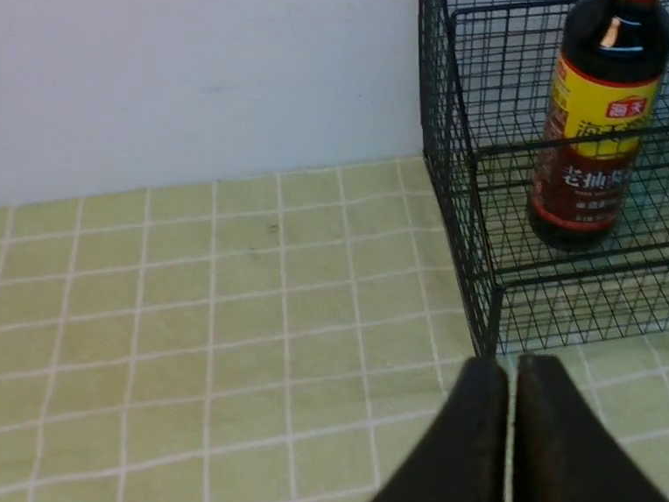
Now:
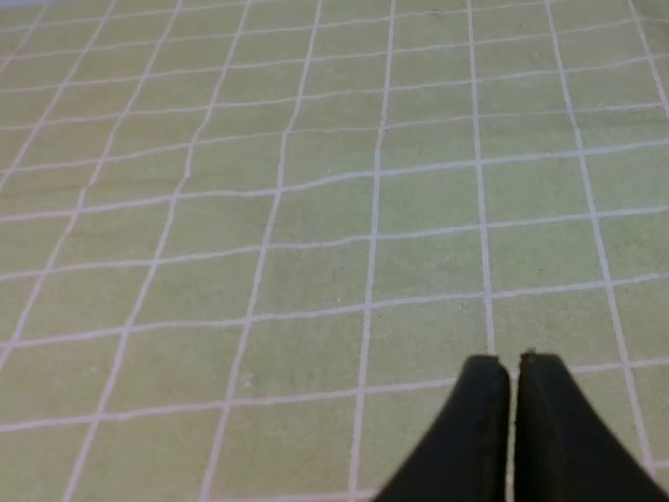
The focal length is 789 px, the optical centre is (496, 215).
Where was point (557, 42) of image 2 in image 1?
[355, 291]
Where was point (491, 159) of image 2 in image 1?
[300, 433]
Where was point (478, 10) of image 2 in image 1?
[290, 249]
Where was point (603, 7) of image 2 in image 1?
[394, 250]
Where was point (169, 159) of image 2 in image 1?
[20, 439]
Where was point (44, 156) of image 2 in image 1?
out of view
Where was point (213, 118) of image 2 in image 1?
[55, 386]
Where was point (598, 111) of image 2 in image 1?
[385, 374]
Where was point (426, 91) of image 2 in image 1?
[246, 350]
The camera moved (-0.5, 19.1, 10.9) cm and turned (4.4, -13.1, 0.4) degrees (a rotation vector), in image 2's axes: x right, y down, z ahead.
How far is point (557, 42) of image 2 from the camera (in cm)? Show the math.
Same point in image 1: (355, 291)
Lens distortion: small
Corrected for the turn = (355, 291) rotated by (-4.4, 13.1, -0.4) degrees = (537, 352)
Parallax in y = 352 - 42 = 310 px
Pixels from centre = 352 - 215 = 137 px
Depth = (focal length * move down - pixels from centre * move ahead) / parallax = (789 * 19.1 - 137 * 10.9) / 310 = (15069.9 - 1493.3) / 310 = 13576.6 / 310 = 43.8 cm
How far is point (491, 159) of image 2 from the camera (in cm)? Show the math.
Same point in image 1: (300, 433)
Lens distortion: small
Corrected for the turn = (300, 433) rotated by (-4.4, 13.1, -0.4) degrees = (484, 493)
Parallax in y = 493 - 159 = 334 px
Pixels from centre = 493 - 215 = 278 px
Depth = (focal length * move down - pixels from centre * move ahead) / parallax = (789 * 19.1 - 278 * 10.9) / 334 = (15069.9 - 3030.2) / 334 = 12039.7 / 334 = 36.0 cm
